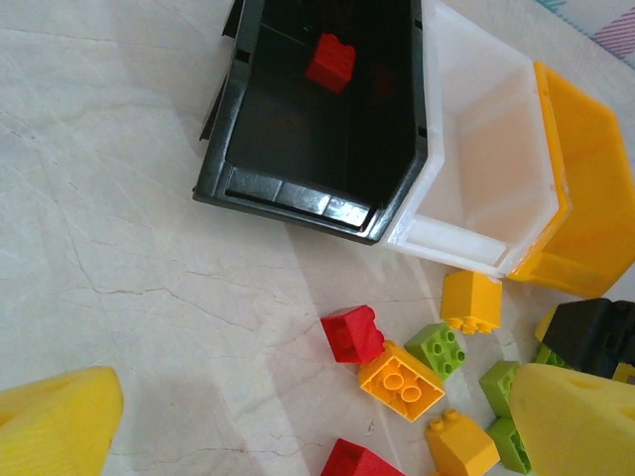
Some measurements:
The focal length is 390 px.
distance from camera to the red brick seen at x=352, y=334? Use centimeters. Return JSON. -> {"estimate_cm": 23.7}
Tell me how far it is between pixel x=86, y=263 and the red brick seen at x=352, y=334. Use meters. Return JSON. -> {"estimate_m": 0.156}
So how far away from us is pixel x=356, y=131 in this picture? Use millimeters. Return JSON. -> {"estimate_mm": 298}
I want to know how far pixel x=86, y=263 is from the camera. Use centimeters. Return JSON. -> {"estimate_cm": 21.0}
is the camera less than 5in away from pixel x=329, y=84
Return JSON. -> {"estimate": false}
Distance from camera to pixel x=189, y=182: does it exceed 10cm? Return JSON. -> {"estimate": true}
